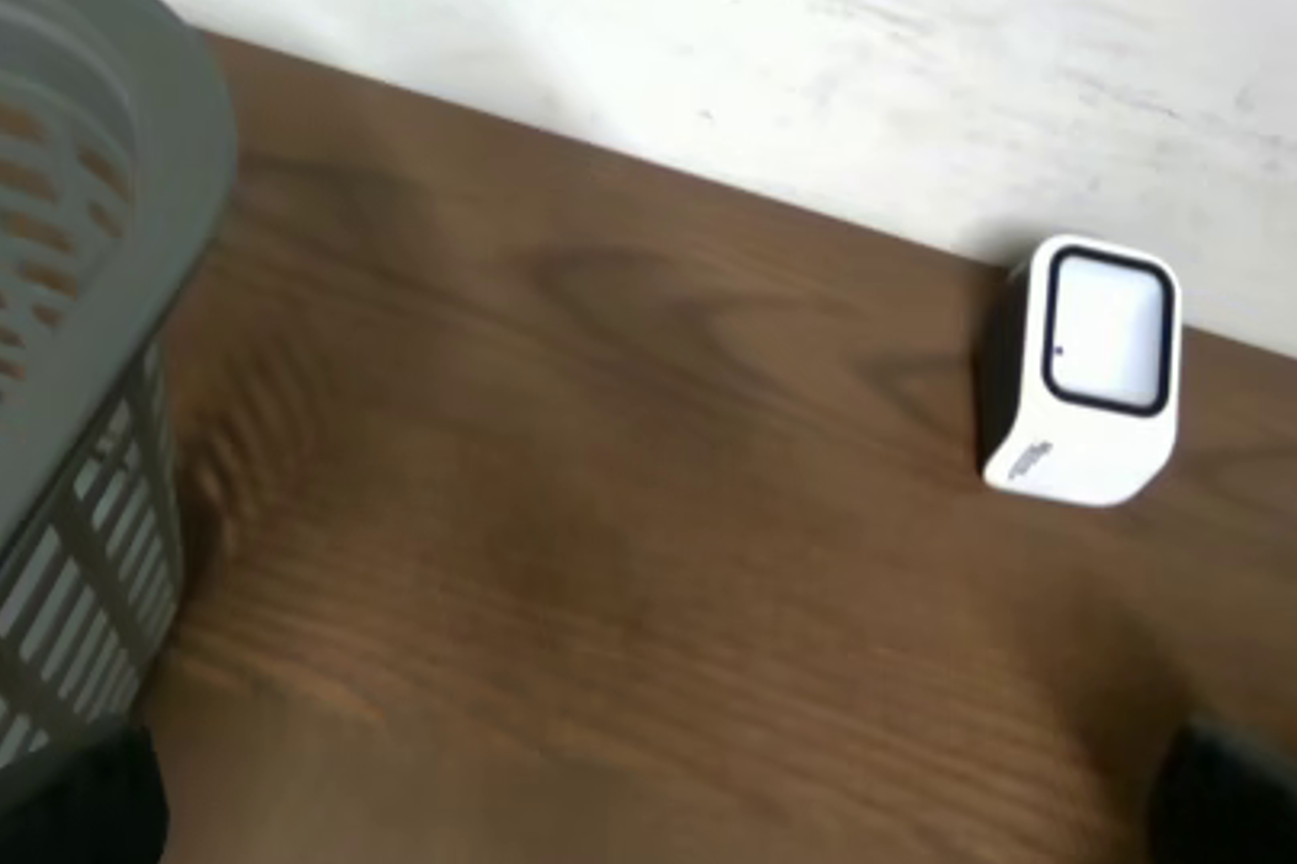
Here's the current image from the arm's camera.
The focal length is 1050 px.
Suppose the picture is shown in a mirror. Does the white barcode scanner then appear on the right?
no
If the white barcode scanner were shoved to the right across the picture, would it head toward the middle or the edge?
the edge
